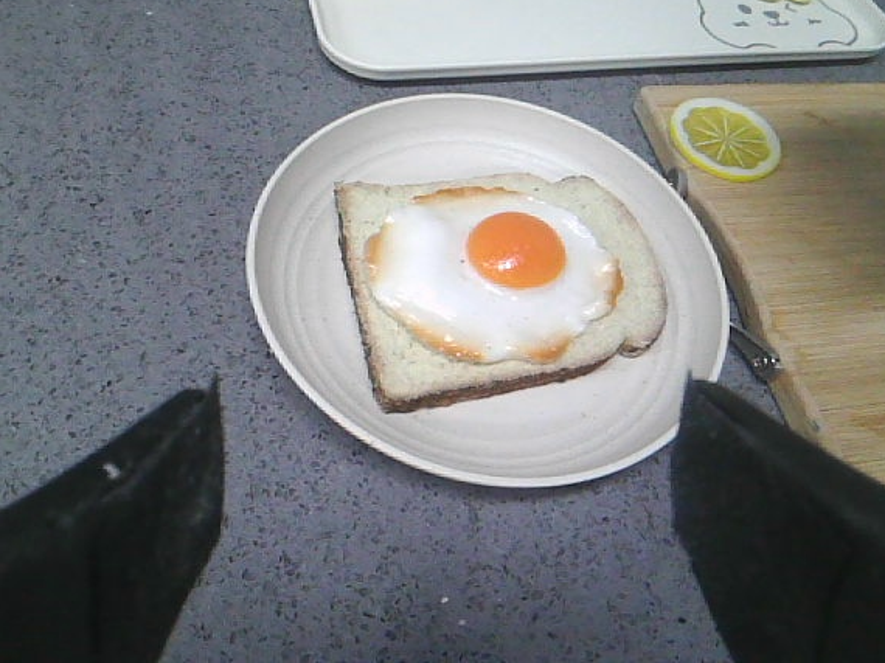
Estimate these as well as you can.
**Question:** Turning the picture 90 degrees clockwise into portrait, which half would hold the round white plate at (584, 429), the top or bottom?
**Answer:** bottom

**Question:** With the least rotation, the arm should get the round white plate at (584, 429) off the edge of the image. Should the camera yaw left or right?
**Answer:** left

